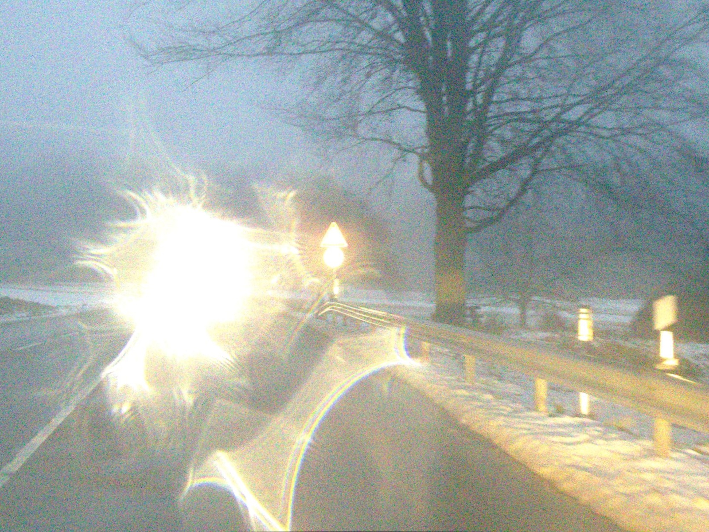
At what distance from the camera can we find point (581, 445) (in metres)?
11.4

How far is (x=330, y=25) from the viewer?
27983 millimetres

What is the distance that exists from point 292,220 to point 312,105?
13.0 meters

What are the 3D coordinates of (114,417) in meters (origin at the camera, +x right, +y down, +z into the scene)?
(-2.38, 1.49, 15.02)

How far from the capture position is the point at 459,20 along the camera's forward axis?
26.1 m

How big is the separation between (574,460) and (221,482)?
2491 millimetres

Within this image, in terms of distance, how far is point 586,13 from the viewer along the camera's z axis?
26.8 meters

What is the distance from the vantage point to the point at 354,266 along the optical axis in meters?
45.8

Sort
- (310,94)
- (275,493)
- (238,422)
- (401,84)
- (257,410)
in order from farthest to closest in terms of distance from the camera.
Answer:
(310,94) > (401,84) > (257,410) > (238,422) > (275,493)

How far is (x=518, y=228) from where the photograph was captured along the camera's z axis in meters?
27.7

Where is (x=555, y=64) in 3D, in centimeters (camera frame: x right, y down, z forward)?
(371, -369, 2803)

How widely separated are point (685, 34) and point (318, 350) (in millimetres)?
18288

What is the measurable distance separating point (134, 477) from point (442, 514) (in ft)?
8.74

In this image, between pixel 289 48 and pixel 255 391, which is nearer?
pixel 255 391

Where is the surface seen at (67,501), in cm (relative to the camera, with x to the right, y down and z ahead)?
(-185, 151, 980)

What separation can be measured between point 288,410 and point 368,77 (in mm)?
11994

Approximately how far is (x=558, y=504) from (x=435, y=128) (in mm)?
17705

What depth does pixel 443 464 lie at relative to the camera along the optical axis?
37.7 ft

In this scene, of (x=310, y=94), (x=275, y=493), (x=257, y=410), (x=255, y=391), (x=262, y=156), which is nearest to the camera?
(x=275, y=493)

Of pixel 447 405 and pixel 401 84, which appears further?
pixel 401 84

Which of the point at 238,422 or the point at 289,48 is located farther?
the point at 289,48

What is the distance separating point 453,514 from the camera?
9.27 m

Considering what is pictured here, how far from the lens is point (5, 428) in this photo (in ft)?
46.6
